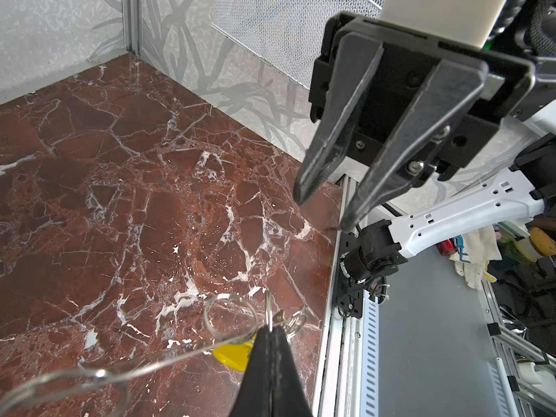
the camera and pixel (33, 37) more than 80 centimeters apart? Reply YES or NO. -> NO
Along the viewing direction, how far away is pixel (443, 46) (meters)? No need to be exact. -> 0.12 meters
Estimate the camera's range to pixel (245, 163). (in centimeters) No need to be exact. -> 60 centimeters
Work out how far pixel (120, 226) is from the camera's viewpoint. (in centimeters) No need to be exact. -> 39 centimeters
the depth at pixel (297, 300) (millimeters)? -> 464 millimeters
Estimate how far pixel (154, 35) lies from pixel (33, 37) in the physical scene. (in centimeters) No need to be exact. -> 28 centimeters
